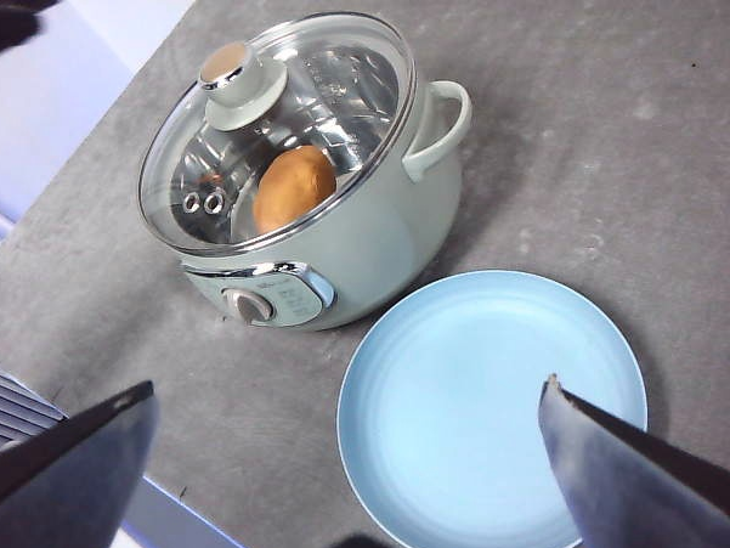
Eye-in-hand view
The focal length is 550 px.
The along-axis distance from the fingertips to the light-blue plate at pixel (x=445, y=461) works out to 7 inches.
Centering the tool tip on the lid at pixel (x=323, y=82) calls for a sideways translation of 1 inch left.
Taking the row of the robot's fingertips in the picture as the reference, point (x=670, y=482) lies below it.
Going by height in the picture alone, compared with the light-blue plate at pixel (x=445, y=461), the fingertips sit higher.
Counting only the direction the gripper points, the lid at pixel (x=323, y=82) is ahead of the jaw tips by 15 inches.
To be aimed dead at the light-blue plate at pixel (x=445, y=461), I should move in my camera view down.
